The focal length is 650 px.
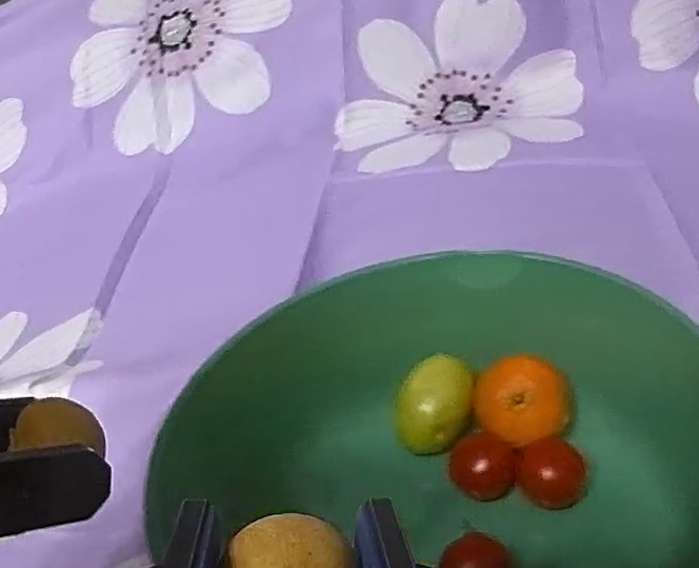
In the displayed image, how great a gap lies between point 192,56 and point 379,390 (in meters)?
0.46

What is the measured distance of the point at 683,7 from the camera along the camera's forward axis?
528mm

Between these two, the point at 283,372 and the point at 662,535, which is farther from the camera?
the point at 283,372

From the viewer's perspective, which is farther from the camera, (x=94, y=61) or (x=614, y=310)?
(x=94, y=61)

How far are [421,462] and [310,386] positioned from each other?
0.201 feet

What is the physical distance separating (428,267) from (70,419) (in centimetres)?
18.0

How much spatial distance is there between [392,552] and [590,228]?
364 mm

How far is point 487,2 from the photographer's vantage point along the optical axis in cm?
58.7

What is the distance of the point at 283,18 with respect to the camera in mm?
613

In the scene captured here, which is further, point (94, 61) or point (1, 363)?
point (94, 61)

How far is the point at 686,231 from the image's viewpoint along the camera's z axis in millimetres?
402

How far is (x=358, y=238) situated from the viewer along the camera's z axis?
17.51 inches

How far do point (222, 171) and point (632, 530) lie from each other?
47.9 cm

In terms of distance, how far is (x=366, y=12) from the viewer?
1.998 feet

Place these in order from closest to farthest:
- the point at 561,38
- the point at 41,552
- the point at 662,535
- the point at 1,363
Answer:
the point at 662,535 < the point at 41,552 < the point at 1,363 < the point at 561,38

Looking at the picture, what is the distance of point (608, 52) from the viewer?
0.58m

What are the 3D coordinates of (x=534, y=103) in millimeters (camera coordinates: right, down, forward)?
(183, -179, 606)

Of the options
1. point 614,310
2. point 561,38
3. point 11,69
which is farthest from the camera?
point 11,69

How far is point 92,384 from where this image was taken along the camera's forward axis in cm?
33.2

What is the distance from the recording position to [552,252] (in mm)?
401

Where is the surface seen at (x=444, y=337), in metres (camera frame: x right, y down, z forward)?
(0.044, 0.024, 0.295)

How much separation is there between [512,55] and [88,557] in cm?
56.8

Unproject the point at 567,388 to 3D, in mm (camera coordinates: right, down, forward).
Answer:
(95, 43, 266)
